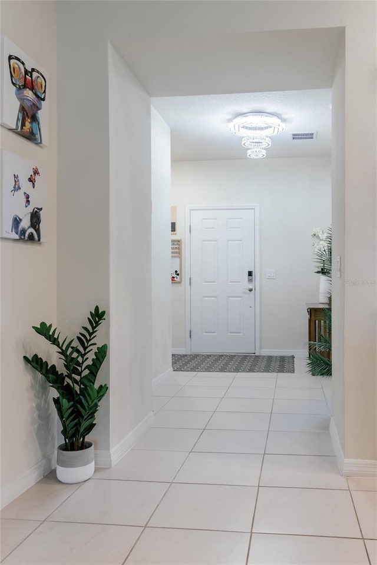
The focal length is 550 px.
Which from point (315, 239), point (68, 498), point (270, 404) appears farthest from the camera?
point (315, 239)

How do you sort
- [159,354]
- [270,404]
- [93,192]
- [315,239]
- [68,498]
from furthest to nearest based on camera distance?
[315,239], [159,354], [270,404], [93,192], [68,498]

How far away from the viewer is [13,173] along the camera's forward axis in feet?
8.48

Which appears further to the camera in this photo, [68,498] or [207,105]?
[207,105]

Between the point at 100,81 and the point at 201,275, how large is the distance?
4.62 metres

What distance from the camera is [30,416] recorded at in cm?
278

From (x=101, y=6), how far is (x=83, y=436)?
2.39m

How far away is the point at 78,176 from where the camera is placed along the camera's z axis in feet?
10.2

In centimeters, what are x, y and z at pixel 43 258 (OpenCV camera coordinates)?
(-78, -13, 296)

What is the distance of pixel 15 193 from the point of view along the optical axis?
260 cm

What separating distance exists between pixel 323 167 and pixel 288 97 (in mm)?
2534

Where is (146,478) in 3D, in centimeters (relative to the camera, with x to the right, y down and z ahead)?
(-22, 101, 283)

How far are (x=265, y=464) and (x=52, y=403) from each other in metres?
1.22

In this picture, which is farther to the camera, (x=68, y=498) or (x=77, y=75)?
(x=77, y=75)

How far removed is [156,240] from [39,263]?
103 inches

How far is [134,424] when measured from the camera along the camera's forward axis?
3484 millimetres

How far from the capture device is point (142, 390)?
371 centimetres

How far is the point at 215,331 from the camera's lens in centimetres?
750

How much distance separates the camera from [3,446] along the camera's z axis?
2.51 m

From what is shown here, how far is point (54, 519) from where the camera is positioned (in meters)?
2.35

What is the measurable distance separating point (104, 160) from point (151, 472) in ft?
5.65

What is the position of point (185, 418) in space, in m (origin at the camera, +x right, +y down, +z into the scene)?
(-0.02, 1.00, 4.05)
